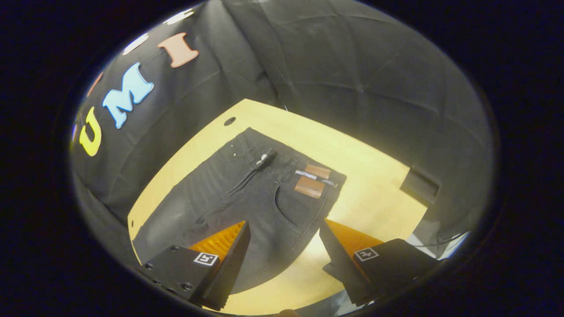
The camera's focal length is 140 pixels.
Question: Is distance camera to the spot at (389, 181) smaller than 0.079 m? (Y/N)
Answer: N

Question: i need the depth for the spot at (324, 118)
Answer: 0.654 m

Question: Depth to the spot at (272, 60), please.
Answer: 0.508 m

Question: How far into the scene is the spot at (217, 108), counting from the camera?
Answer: 0.666 m

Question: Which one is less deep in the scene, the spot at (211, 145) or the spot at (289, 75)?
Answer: the spot at (211, 145)

